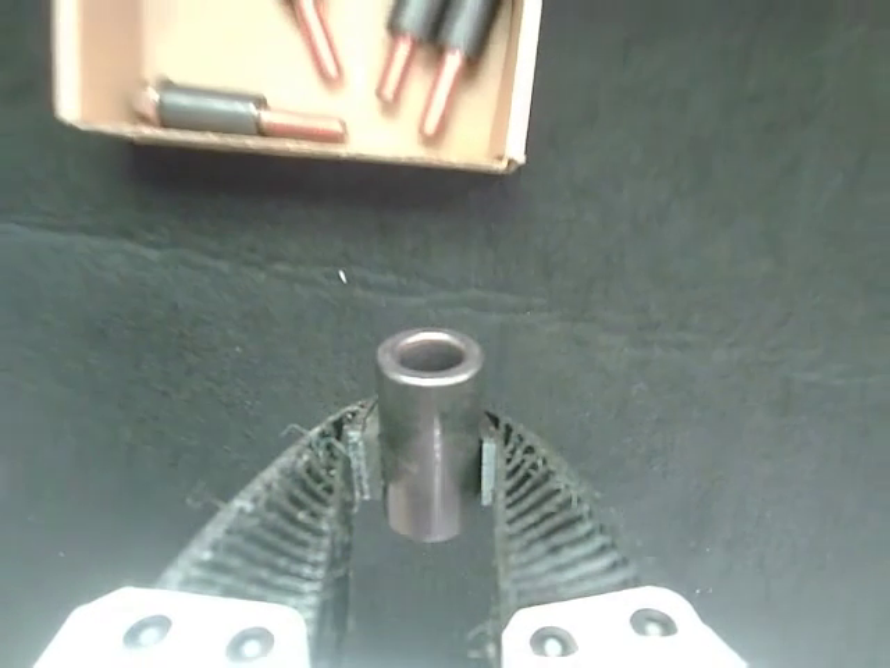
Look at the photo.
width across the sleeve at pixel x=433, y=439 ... 1.9 cm
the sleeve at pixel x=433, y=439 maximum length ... 4.2 cm
